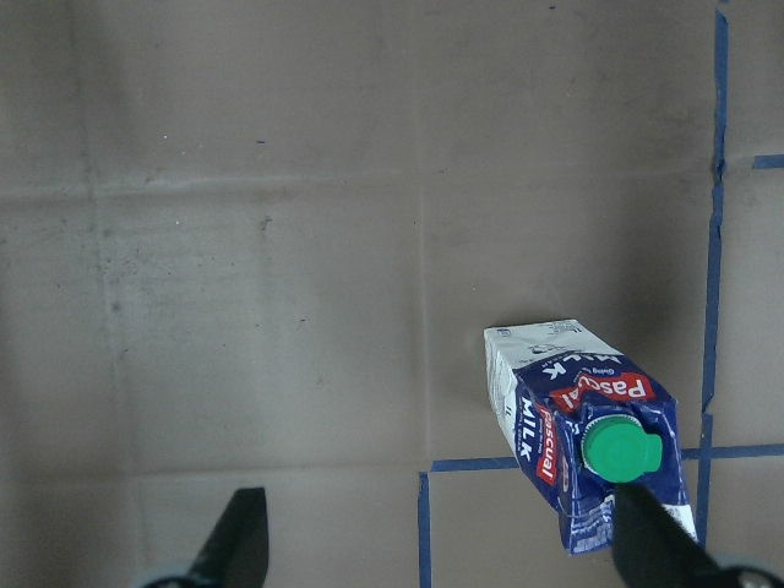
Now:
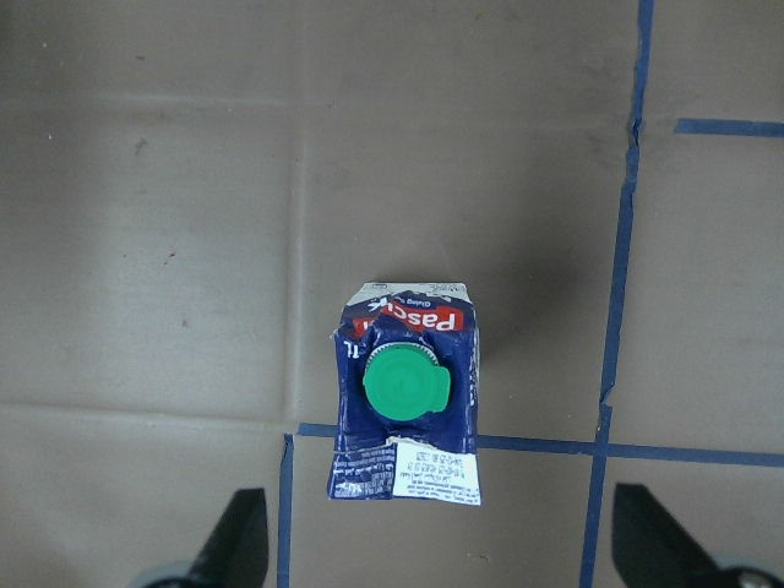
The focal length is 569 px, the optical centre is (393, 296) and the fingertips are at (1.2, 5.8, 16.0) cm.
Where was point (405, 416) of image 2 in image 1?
[626, 479]
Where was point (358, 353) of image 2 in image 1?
[578, 430]
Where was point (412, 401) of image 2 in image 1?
[630, 465]
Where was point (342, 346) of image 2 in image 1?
[563, 424]
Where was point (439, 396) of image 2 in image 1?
[653, 459]
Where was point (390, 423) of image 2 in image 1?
[606, 484]
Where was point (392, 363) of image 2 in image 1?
[611, 435]
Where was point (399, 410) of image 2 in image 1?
[621, 475]
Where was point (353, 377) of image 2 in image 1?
[576, 451]
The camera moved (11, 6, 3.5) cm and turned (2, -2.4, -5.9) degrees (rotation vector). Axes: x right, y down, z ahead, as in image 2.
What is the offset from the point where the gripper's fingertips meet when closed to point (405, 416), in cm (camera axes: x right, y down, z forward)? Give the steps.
Match in image 1: (626, 479)
Lens distortion: small
Without the rotation = (626, 479) rotated by (-2, 2.4, 5.9) degrees = (636, 530)
Shift in x = 636 - 405 = 231 px
Pixels from centre = 636 - 393 = 243 px
Depth = (focal length × move right - pixels from centre × move ahead) / shift = (569 × 11 - 243 × 3.5) / 231 = (6259 - 850.5) / 231 = 5408.5 / 231 = 23.4 cm
Right of the camera = (x - centre x) × depth / focal length = (405 - 393) × 23.4 / 569 = 0.5 cm
Down from the camera = (y - centre y) × depth / focal length = (416 - 296) × 23.4 / 569 = 4.9 cm
From the fingertips = (right, down, depth) - fingertips = (0.5, 4.9, 23.4) - (1.2, 5.8, 16.0) = (-0.7, -0.9, 7.4) cm
Would closing now pinch that exact spot? no
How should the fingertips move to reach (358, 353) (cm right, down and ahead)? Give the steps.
Match in image 1: (578, 430)
Lens distortion: small
Without the rotation = (578, 430) rotated by (-2, 2.4, 5.9) degrees = (590, 473)
Shift in x = 590 - 358 = 232 px
Pixels from centre = 590 - 393 = 197 px
Depth = (focal length × move right - pixels from centre × move ahead) / shift = (569 × 11 - 197 × 3.5) / 232 = (6259 - 689.5) / 232 = 5569.5 / 232 = 24.0 cm
Right of the camera = (x - centre x) × depth / focal length = (358 - 393) × 24.0 / 569 = -1.5 cm
Down from the camera = (y - centre y) × depth / focal length = (353 - 296) × 24.0 / 569 = 2.4 cm
From the fingertips = (right, down, depth) - fingertips = (-1.5, 2.4, 24.0) - (1.2, 5.8, 16.0) = (-2.7, -3.4, 8.0) cm
Would closing now pinch that exact spot? no
